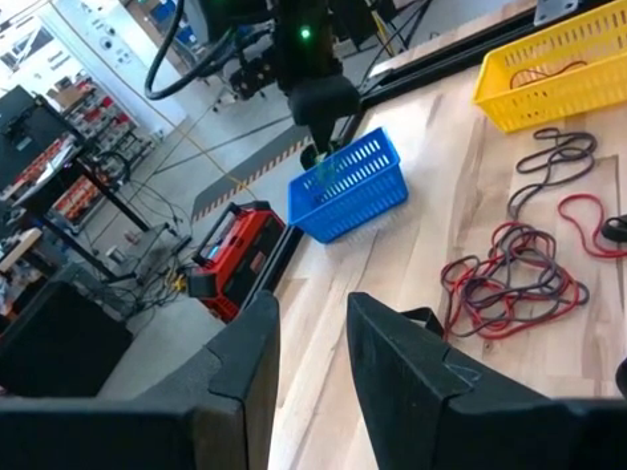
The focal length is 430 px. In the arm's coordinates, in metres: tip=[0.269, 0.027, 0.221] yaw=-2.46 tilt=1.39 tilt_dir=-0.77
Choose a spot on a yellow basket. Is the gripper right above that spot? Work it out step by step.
Yellow basket: at (561, 86)
Where the gripper would land: below the picture
Offset right in the picture ~ 0.209 m
Offset up in the picture ~ 0.352 m
Picture right, in the arm's axes = (cos(yaw), sin(yaw)) = (cos(-2.46), sin(-2.46)) = (-0.777, -0.630)
Picture up, in the arm's axes = (-sin(yaw), cos(yaw)) = (0.630, -0.777)
Move = offset right * picture right + offset up * picture up = 0.209 * (-0.777, -0.630) + 0.352 * (0.630, -0.777) = (0.059, -0.405) m
Goal = tip + move = (0.269, 0.027) + (0.059, -0.405) = (0.328, -0.378) m
Length of the move = sqrt(0.059**2 + (-0.405)**2) = 0.409 m
Lined up (within 0.02 m)? 0.409 >= 0.02, so no
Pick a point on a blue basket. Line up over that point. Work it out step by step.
Blue basket: at (355, 195)
Where the gripper would land: below the picture
Offset right in the picture ~ -0.019 m
Offset up in the picture ~ 0.371 m
Picture right, in the arm's axes = (cos(yaw), sin(yaw)) = (cos(-2.46), sin(-2.46)) = (-0.777, -0.630)
Picture up, in the arm's axes = (-sin(yaw), cos(yaw)) = (0.630, -0.777)
Move = offset right * picture right + offset up * picture up = -0.019 * (-0.777, -0.630) + 0.371 * (0.630, -0.777) = (0.248, -0.276) m
Goal = tip + move = (0.269, 0.027) + (0.248, -0.276) = (0.517, -0.249) m
Length of the move = sqrt(0.248**2 + (-0.276)**2) = 0.371 m
Lined up before moving (within 0.02 m)? 0.371 >= 0.02, so no
